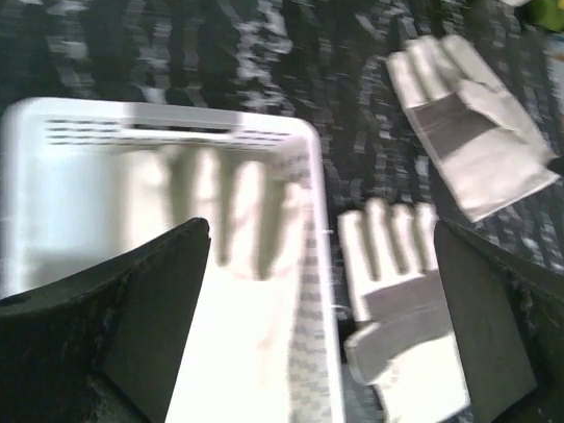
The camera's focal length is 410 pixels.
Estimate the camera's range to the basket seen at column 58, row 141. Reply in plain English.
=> Measured from the camera, the basket seen at column 58, row 141 is 29.3 cm away.
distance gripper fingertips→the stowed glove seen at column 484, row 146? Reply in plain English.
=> The gap between the jaw tips and the stowed glove seen at column 484, row 146 is about 40.8 cm.
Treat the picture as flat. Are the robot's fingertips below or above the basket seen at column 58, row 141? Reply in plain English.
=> The robot's fingertips appear below the basket seen at column 58, row 141 in the picture.
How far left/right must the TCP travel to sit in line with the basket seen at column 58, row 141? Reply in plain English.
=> Measured sideways from the fingers, the position of the basket seen at column 58, row 141 is 19.2 cm left.
